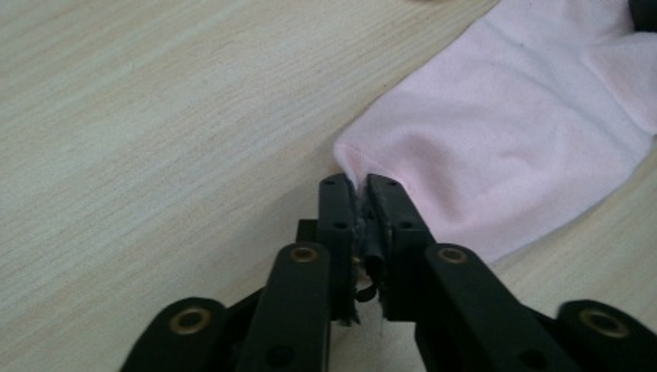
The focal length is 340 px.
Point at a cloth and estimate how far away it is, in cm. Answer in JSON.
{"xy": [510, 134], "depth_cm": 11.0}
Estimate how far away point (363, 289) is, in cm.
9.3
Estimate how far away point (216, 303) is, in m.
0.061
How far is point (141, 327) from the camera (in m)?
0.101
